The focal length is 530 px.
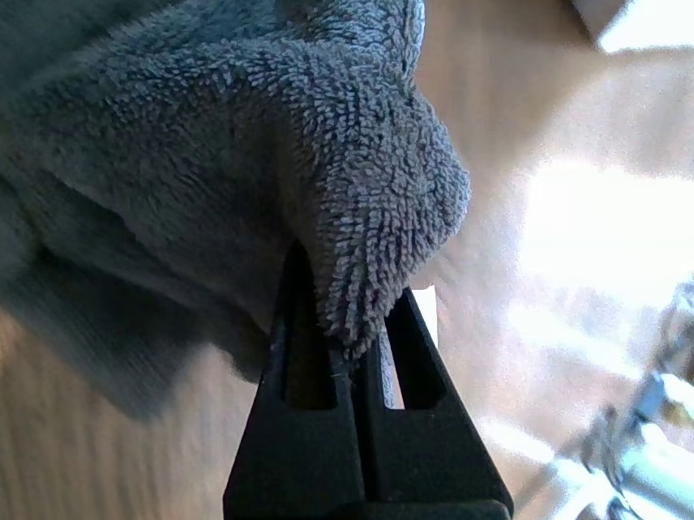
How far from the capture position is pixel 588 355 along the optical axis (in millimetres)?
660

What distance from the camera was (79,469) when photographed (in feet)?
0.663

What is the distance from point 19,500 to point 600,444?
2.911 ft

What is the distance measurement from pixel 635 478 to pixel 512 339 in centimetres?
89.2

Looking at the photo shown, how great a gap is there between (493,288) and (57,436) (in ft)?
1.062

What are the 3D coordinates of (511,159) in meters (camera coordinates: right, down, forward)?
(0.112, -0.069, 0.377)

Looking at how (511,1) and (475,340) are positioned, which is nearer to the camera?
(511,1)

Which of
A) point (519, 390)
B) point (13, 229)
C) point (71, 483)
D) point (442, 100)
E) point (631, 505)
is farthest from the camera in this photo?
point (631, 505)

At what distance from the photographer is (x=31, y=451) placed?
183mm

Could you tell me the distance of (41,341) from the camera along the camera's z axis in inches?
6.84

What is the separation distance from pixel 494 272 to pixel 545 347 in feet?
0.569

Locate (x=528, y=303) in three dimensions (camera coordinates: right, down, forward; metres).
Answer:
(0.157, 0.038, 0.476)

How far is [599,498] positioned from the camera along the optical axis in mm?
966

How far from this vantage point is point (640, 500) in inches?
44.84

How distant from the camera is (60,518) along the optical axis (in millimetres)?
201

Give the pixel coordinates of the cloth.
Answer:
(229, 155)

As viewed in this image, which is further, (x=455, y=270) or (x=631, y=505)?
(x=631, y=505)

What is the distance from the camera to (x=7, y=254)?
155mm
